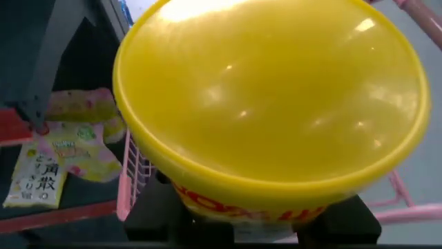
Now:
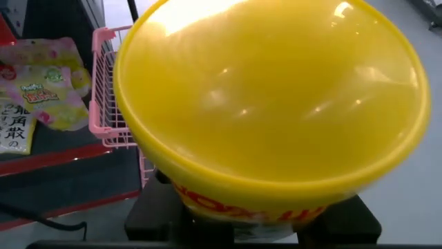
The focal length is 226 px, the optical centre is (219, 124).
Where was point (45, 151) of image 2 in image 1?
[73, 205]
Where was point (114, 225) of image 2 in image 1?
out of view
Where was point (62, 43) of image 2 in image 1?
[98, 93]
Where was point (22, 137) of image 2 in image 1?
[52, 188]
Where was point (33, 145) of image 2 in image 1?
[63, 197]
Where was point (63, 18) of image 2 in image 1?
[101, 67]
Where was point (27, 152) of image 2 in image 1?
[57, 205]
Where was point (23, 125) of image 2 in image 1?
[54, 175]
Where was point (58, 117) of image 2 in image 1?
[89, 170]
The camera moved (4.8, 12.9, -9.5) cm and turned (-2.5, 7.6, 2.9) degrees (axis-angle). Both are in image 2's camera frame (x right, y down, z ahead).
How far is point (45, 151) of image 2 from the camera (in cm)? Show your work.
Same point in image 1: (73, 205)
Lens distortion: small
Without the rotation = (73, 205) rotated by (2.5, -7.6, -2.9) degrees = (34, 210)
Disparity in y = 210 - 151 = 59 px
Pixels from centre = 210 - 124 = 86 px
Depth = (focal length × move down - pixels from centre × move ahead) / disparity = (226 × 12.9 - 86 × (-9.5)) / 59 = (2915.4 - (-817)) / 59 = 3732.4 / 59 = 63.3 cm
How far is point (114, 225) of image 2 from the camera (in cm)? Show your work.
Same point in image 1: out of view, so can't triangulate
Depth by eye ≈ 98.5 cm
